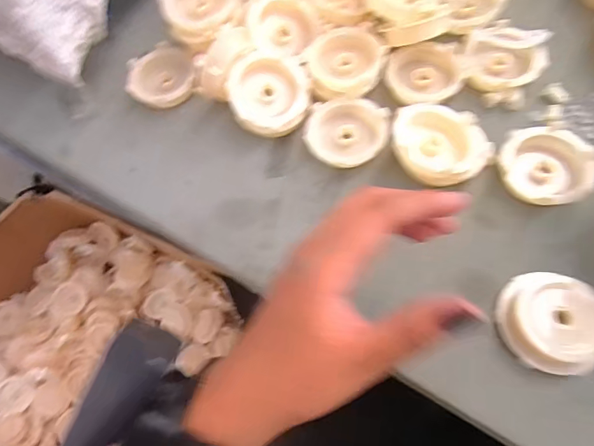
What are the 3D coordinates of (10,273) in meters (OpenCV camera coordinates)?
(-0.525, 0.093, 0.756)

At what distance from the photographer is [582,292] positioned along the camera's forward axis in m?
0.232

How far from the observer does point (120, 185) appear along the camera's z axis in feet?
1.074

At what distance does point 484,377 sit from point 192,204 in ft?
0.750

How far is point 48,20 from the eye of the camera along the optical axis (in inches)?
11.73

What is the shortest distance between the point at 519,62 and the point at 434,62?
0.209 feet

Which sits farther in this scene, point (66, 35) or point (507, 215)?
point (66, 35)

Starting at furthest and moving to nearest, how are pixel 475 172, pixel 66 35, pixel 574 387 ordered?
pixel 66 35
pixel 475 172
pixel 574 387

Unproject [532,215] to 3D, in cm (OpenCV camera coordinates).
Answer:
(15.9, -0.5, 27.8)

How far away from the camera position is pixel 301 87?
0.314 meters

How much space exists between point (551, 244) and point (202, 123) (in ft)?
0.893

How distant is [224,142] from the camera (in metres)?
0.329

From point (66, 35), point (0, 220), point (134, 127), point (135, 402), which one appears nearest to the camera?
point (135, 402)

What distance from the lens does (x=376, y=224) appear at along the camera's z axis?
0.172 meters

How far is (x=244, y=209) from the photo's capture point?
1.003ft

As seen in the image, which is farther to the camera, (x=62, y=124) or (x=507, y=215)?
(x=62, y=124)

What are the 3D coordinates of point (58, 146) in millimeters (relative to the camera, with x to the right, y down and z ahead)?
(-201, -64, 348)

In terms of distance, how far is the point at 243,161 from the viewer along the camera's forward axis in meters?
0.320

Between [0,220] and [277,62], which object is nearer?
[277,62]

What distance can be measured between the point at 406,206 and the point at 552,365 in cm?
14.2

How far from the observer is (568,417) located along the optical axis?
23.1 cm

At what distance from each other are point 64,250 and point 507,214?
2.438 ft

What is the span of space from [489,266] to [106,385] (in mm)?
232
